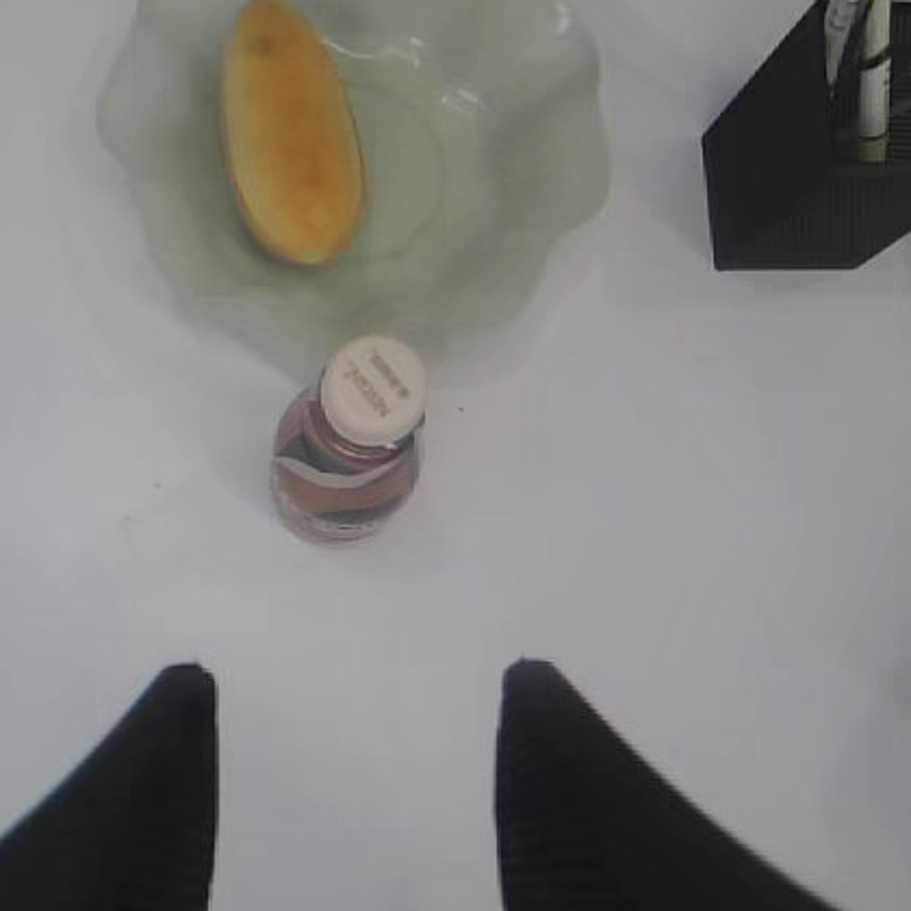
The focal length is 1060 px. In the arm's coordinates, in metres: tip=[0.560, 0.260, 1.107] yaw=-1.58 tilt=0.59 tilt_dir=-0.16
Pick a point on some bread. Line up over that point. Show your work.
Bread: at (287, 116)
Where the gripper would land: (263, 706)
Offset right in the picture ≈ 0.002 m
Offset up in the picture ≈ 0.239 m
Picture right, in the arm's axes = (cos(yaw), sin(yaw)) = (cos(-1.58), sin(-1.58)) = (-0.009, -1.000)
Picture up, in the arm's axes = (-sin(yaw), cos(yaw)) = (1.000, -0.009)
Move = offset right × picture right + offset up × picture up = 0.002 × (-0.009, -1.000) + 0.239 × (1.000, -0.009) = (0.239, -0.004) m
New position = tip + move = (0.560, 0.260) + (0.239, -0.004) = (0.799, 0.256) m
Length of the move = √(0.239² + (-0.004)²) = 0.239 m
Lined up before the move (within 0.02 m)? 0.239 ≥ 0.02, so no
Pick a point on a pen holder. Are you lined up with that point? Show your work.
Pen holder: at (799, 202)
Where the gripper would land: (263, 706)
Offset right in the picture ≈ 0.214 m
Offset up in the picture ≈ 0.207 m
Picture right, in the arm's axes = (cos(yaw), sin(yaw)) = (cos(-1.58), sin(-1.58)) = (-0.009, -1.000)
Picture up, in the arm's axes = (-sin(yaw), cos(yaw)) = (1.000, -0.009)
Move = offset right × picture right + offset up × picture up = 0.214 × (-0.009, -1.000) + 0.207 × (1.000, -0.009) = (0.205, -0.216) m
New position = tip + move = (0.560, 0.260) + (0.205, -0.216) = (0.765, 0.044) m
Length of the move = √(0.205² + (-0.216)²) = 0.298 m
Lined up (within 0.02 m)? 0.298 ≥ 0.02, so no
